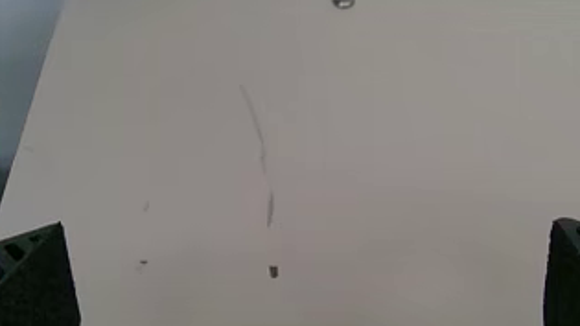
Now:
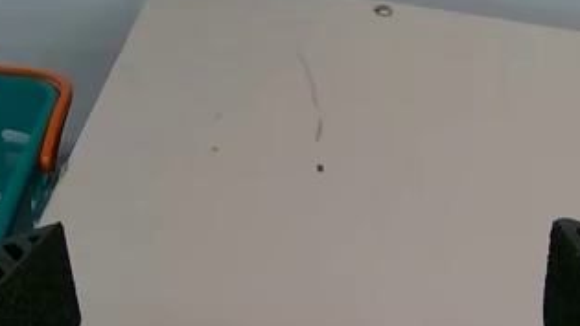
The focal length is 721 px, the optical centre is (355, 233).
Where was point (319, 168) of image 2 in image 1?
[273, 269]
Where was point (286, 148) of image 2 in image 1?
[232, 239]
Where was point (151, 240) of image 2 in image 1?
out of view
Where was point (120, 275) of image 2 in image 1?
out of view
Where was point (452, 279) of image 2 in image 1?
out of view
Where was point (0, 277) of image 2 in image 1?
on the gripper
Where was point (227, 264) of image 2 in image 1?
out of view
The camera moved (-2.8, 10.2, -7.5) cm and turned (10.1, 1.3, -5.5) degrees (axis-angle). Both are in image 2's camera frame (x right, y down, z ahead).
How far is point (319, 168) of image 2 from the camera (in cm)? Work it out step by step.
Same point in image 1: (273, 269)
Lens distortion: small
Without the rotation = (273, 269) rotated by (-10.1, -1.3, 5.5) degrees = (245, 390)
Parallax in y = 390 - 168 = 222 px
Pixels from centre = 390 - 233 = 157 px
Depth = (focal length · move down - pixels from centre · move ahead) / parallax = (721 · 10.2 - 157 · (-7.5)) / 222 = (7354.2 - (-1177.5)) / 222 = 8531.7 / 222 = 38.4 cm
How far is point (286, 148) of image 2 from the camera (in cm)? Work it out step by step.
Same point in image 1: (232, 239)
Lens distortion: small
Without the rotation = (232, 239) rotated by (-10.1, -1.3, 5.5) degrees = (207, 355)
Parallax in y = 355 - 148 = 207 px
Pixels from centre = 355 - 233 = 122 px
Depth = (focal length · move down - pixels from centre · move ahead) / parallax = (721 · 10.2 - 122 · (-7.5)) / 207 = (7354.2 - (-915)) / 207 = 8269.2 / 207 = 39.9 cm
